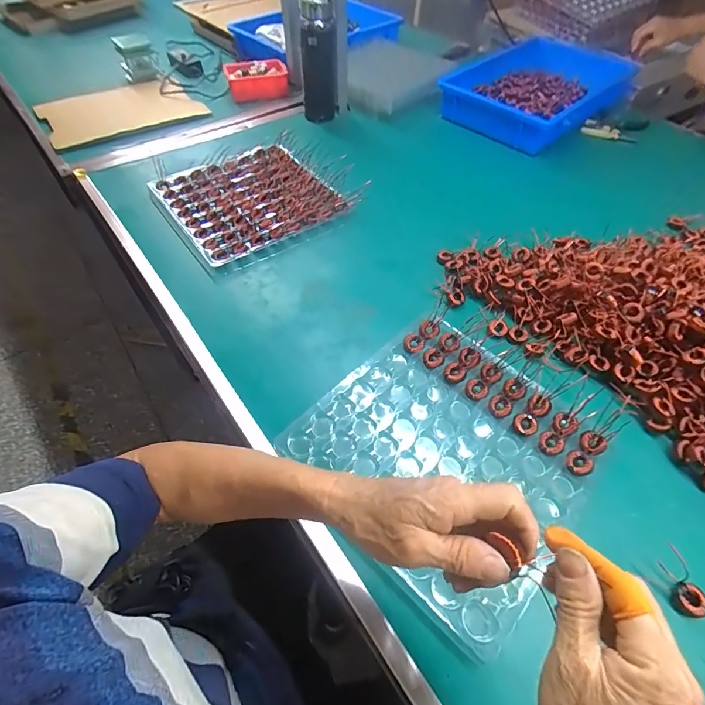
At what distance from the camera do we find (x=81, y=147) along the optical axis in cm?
77.3

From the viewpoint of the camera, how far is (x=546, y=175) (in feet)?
3.149

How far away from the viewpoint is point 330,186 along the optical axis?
2.379 ft

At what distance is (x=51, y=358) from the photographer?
4.502 ft

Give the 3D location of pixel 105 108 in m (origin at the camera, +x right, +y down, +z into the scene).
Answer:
(-0.519, -0.513, 0.826)

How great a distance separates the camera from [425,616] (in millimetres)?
361

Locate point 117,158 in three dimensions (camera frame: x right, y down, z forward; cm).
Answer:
(-47.9, -39.6, 80.3)

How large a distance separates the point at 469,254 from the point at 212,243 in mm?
416

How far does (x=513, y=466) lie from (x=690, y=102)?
1437mm

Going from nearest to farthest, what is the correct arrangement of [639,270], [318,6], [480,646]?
[480,646]
[639,270]
[318,6]

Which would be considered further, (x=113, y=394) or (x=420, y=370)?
(x=113, y=394)

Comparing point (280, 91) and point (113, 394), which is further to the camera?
point (113, 394)

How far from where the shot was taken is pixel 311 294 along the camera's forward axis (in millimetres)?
604

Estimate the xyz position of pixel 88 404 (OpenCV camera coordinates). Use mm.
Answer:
(-826, 164, 1232)

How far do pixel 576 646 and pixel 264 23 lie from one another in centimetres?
143.9

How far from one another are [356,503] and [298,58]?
3.331 ft

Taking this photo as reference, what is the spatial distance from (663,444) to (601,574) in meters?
0.337

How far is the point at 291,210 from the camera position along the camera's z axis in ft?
2.257

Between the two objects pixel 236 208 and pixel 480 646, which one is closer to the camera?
pixel 480 646

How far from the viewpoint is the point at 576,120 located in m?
0.914

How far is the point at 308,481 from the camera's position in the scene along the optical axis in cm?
30.0

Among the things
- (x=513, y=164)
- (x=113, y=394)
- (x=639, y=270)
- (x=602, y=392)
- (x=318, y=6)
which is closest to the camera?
(x=602, y=392)

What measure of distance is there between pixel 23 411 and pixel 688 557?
156.9 cm
